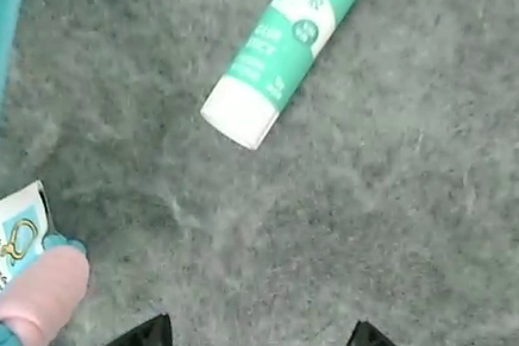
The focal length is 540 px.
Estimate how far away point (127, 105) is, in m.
0.17
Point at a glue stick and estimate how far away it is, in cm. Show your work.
Position in the image: (291, 48)
Edges: (258, 20), (314, 58)
Apparent span = sqrt((314 - 258)^2 + (58 - 20)^2) = 68 px
Actual span: about 1.9 cm
Distance = focal length * actual span / apparent span = 540 * 1.9 / 68 = 15.1 cm
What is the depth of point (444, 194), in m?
0.17
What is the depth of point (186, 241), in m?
0.17
